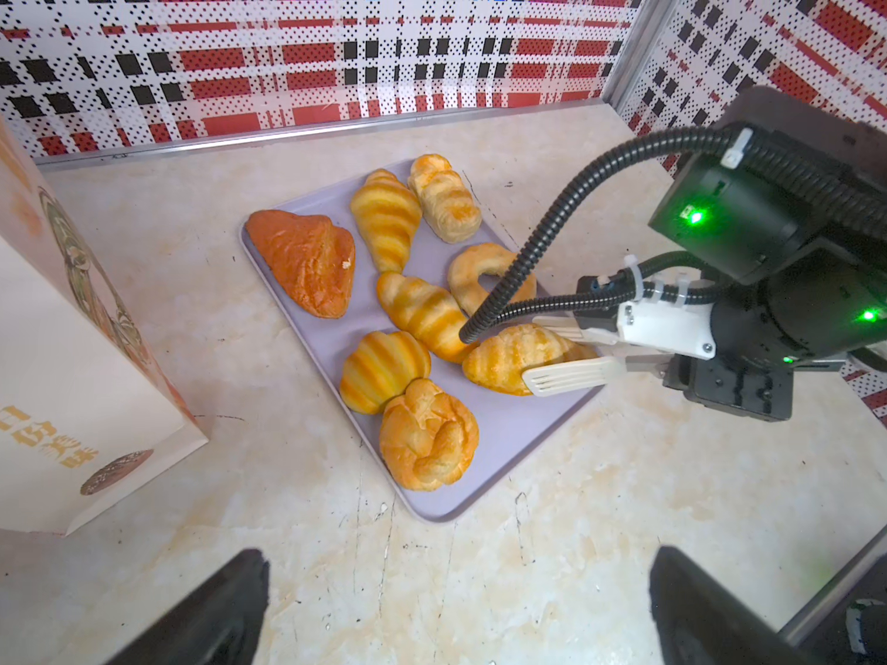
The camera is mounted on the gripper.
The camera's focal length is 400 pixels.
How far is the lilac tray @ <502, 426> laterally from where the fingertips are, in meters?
0.048 m to the right
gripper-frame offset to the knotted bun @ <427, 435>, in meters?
0.023 m to the left; 0.124 m down; 0.206 m forward
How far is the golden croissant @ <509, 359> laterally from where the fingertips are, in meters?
0.052 m to the right
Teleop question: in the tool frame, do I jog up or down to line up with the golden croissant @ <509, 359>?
down
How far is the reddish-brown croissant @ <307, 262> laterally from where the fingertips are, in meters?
0.147 m to the left
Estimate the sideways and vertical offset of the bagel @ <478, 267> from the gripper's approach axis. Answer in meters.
0.029 m to the right; 0.040 m down
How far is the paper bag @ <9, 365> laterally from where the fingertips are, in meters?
0.200 m to the left
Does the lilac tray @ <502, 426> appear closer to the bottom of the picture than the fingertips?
no
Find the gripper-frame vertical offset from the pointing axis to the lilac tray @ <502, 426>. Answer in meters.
0.159 m down
